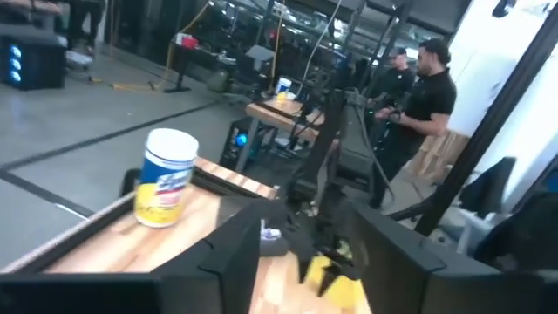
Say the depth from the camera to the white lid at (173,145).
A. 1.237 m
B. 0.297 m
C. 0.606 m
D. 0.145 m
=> C
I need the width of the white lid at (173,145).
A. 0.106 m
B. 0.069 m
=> A
